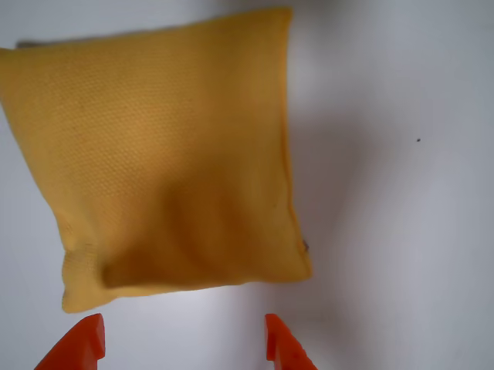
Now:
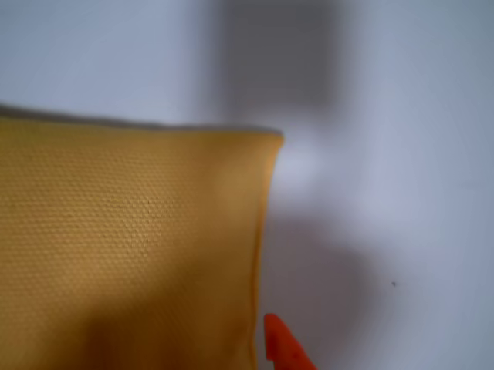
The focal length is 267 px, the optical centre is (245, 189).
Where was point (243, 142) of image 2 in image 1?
[256, 22]
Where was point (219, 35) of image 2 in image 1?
out of view
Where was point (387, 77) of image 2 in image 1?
out of view
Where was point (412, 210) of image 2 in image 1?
[434, 64]
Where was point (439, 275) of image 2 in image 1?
[466, 128]
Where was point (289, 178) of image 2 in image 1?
[306, 54]
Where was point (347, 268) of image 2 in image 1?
[373, 134]
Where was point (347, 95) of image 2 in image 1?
out of view
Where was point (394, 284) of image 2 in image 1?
[418, 140]
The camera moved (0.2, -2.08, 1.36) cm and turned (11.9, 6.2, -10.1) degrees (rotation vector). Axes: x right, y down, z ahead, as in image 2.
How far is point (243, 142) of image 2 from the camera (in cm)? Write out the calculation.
Same point in image 1: (256, 22)
Lens distortion: small
Without the rotation = (256, 22) rotated by (-11.9, -6.2, 10.1) degrees = (249, 93)
Parallax in y = 93 − 142 = -49 px
Pixels from centre = 93 − 189 = -96 px
Depth = (focal length × move down − pixels from centre × move ahead) ÷ parallax = (267 × (-2.08) − (-96) × 1.36) ÷ (-49) = (-555.36 − (-130.56)) ÷ (-49) = -424.8 ÷ (-49) = 8.7 cm
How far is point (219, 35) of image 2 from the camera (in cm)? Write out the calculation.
Same point in image 1: out of view, so can't triangulate
Depth ≈ 8.9 cm
